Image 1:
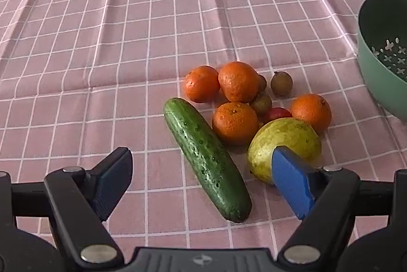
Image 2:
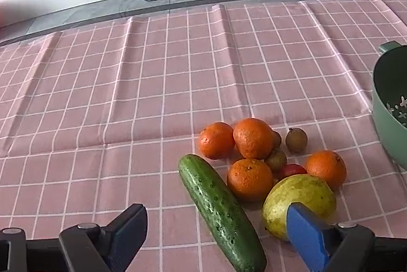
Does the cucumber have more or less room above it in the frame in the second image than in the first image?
more
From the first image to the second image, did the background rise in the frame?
no
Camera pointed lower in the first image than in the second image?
yes
